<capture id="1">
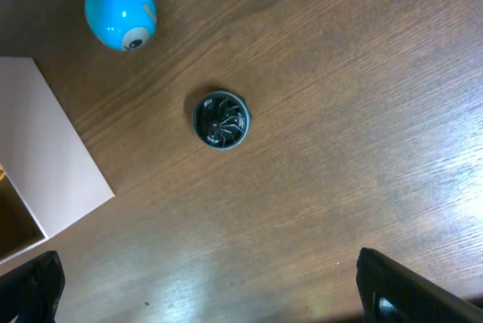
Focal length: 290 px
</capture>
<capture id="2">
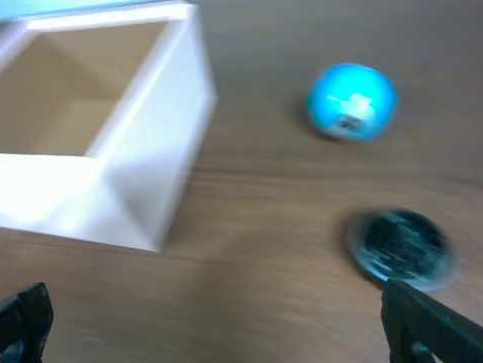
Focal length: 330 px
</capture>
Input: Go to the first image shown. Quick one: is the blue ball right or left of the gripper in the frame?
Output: Left.
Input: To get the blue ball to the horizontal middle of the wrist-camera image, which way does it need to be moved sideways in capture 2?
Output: Left.
